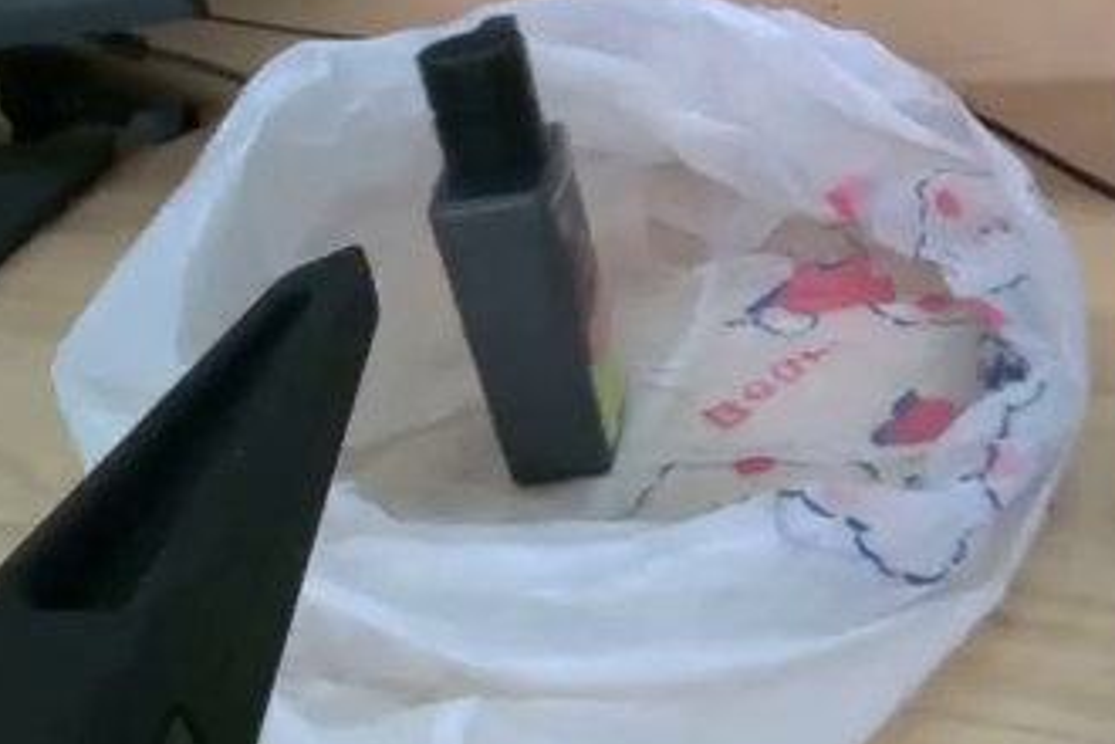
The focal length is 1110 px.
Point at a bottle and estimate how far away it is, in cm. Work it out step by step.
Position in the image: (511, 228)
Edges: (465, 35), (569, 479)
Span in pixels = sqrt((569 - 465)**2 + (479 - 35)**2) = 456 px
Actual span ~ 14.2 cm
Depth = focal length * actual span / span in pixels = 1110 * 14.2 / 456 = 34.6 cm
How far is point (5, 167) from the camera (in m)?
0.68
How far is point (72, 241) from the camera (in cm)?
59.8
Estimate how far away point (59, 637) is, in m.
0.07
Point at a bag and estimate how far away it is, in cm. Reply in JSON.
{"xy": [609, 657], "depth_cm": 25.9}
